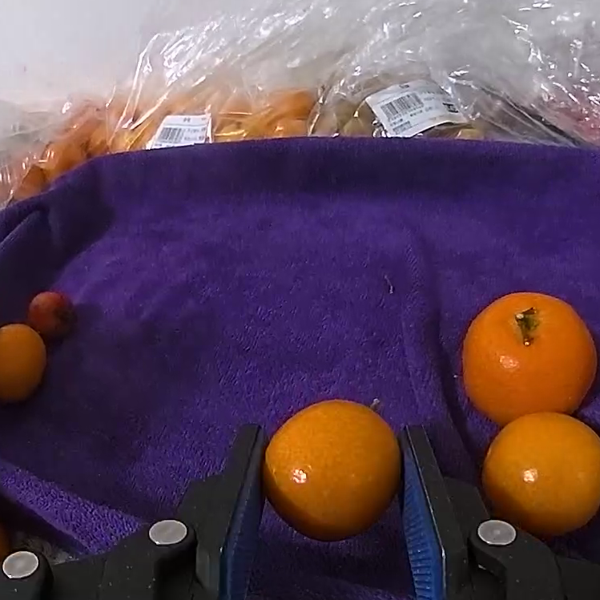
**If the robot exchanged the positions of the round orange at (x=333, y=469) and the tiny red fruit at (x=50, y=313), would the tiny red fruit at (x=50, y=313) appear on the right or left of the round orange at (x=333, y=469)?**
right

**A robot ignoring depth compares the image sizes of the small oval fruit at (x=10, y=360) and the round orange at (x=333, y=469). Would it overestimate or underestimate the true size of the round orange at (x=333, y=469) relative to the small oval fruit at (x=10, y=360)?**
overestimate

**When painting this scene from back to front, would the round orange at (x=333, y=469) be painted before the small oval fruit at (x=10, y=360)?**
no

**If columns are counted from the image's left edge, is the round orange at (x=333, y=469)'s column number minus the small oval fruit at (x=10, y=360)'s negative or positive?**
positive

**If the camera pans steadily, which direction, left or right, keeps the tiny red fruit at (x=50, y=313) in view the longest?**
left

